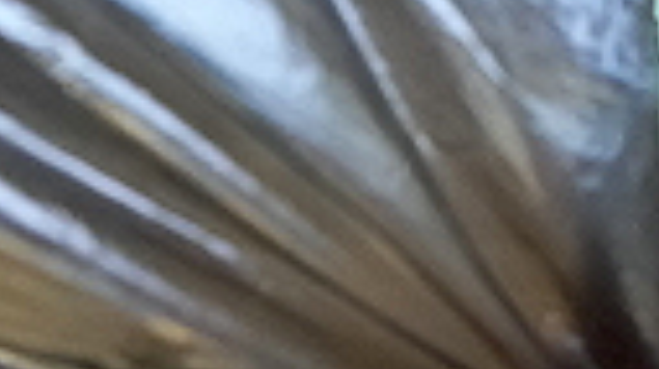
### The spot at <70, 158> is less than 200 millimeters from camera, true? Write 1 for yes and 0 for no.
1

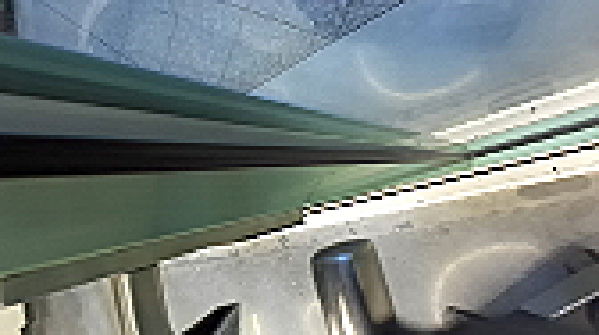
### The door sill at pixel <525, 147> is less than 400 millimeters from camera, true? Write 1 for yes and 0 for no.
0

